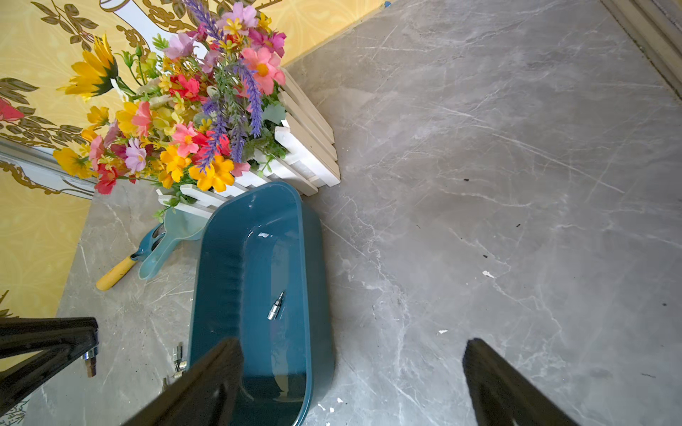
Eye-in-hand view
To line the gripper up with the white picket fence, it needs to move 51 mm to the left.
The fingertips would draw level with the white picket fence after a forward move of 228 mm.
